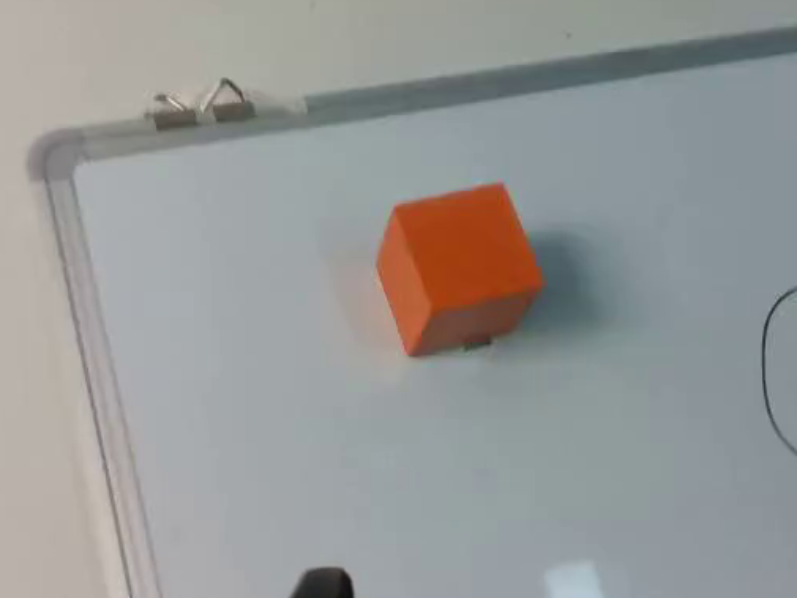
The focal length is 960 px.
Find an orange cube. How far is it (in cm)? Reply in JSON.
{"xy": [460, 267], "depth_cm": 38.8}
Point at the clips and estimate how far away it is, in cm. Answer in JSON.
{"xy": [204, 106], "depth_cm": 46.5}
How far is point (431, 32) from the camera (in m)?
0.516
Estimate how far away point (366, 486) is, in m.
0.396
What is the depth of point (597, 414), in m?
0.429
